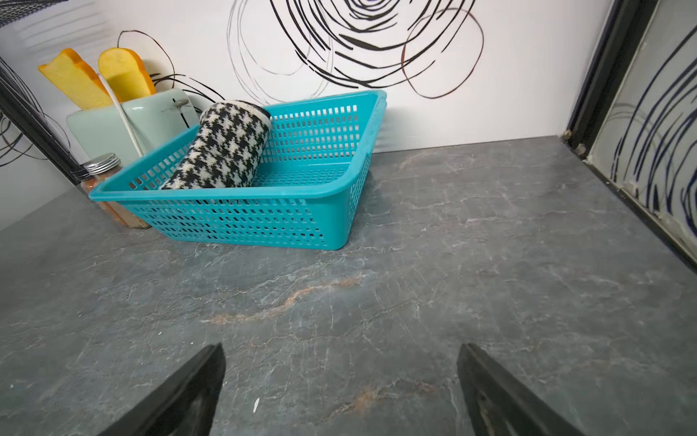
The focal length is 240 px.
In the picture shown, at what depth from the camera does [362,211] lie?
1.109 ft

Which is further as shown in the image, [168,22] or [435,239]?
[168,22]

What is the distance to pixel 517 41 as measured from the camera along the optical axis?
1.213ft

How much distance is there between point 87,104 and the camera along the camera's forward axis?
0.45 meters

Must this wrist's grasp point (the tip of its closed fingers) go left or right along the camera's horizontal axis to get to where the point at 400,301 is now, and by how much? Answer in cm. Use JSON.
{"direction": "right", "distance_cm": 5.4}

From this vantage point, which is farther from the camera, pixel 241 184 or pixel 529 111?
pixel 529 111

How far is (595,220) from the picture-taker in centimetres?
25.2

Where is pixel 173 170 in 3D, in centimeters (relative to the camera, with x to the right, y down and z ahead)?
(-29.7, -7.7, 43.0)

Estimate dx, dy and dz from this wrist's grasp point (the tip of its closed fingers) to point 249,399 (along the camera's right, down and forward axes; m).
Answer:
(-0.075, 0.085, 0.099)

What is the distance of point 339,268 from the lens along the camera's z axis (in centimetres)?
27.2

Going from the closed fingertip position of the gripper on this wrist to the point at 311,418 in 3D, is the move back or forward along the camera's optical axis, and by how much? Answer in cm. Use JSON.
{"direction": "forward", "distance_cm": 8.2}

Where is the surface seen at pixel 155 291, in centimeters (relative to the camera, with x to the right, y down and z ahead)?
(-23.3, 8.6, 30.4)

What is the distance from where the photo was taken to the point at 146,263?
1.147ft

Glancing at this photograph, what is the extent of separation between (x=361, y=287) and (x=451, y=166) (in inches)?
9.43

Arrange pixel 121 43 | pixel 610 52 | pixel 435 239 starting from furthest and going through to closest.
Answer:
pixel 121 43 → pixel 610 52 → pixel 435 239

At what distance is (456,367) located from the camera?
0.18 m

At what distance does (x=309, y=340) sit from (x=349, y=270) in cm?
7.9

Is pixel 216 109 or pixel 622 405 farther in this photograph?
pixel 216 109

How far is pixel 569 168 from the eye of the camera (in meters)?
0.32

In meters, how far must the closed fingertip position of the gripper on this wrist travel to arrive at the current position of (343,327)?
0.13

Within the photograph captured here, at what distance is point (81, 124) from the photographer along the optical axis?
0.45 m

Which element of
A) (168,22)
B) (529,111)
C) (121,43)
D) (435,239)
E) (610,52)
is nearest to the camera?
(435,239)

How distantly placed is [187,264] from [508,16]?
1.851ft

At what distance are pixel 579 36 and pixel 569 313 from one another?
387 mm

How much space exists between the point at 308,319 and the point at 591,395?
20.9cm

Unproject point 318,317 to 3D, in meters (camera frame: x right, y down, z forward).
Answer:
(-0.023, 0.089, 0.234)

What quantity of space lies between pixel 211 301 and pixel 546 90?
0.57 m
